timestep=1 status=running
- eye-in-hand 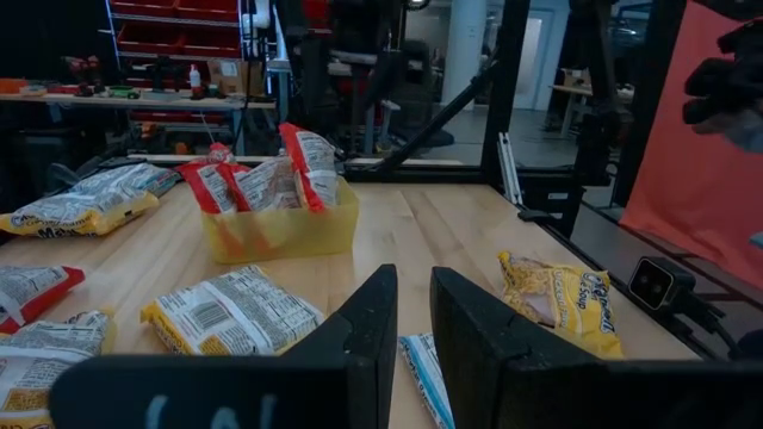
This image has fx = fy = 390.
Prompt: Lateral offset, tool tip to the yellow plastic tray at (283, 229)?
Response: 12.9cm to the left

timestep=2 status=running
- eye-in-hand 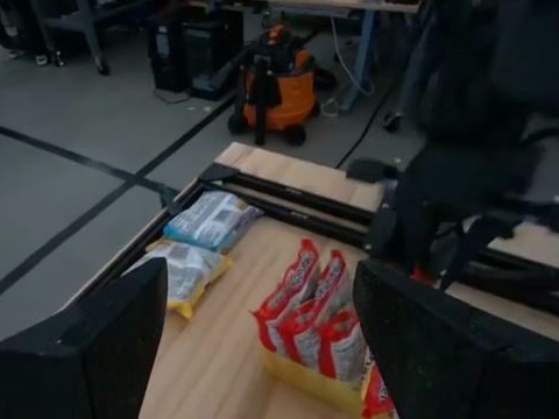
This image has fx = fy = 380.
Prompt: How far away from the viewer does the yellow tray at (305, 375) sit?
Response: 40.7cm

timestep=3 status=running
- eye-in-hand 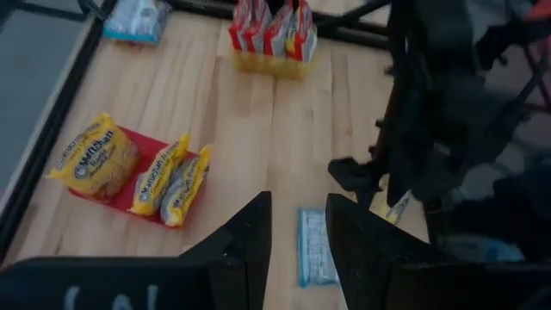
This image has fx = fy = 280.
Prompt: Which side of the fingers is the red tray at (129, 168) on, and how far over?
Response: 25.4cm to the left

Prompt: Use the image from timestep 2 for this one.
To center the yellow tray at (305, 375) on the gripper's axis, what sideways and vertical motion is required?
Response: 6.9cm to the right, 24.9cm down

